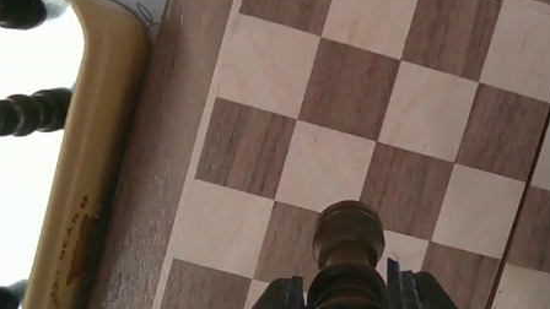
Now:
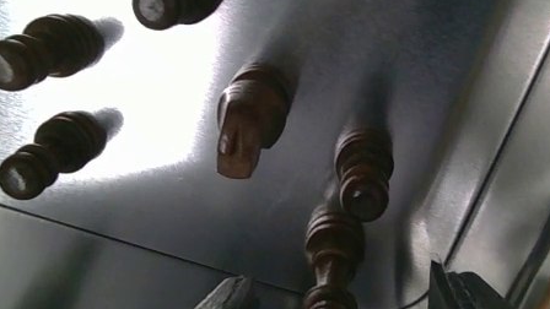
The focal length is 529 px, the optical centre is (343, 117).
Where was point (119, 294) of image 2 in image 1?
out of view
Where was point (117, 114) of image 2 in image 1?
out of view
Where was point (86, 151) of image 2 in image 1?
out of view
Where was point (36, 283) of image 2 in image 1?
out of view
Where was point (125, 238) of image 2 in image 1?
out of view
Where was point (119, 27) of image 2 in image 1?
out of view
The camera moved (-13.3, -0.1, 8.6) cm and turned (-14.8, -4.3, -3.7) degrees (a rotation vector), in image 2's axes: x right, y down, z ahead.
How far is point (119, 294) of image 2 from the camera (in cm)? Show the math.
In image 1: out of view, so can't triangulate
Estimated depth ≈ 14.0 cm
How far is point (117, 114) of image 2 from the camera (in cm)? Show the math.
In image 1: out of view, so can't triangulate
Estimated depth ≈ 14.3 cm
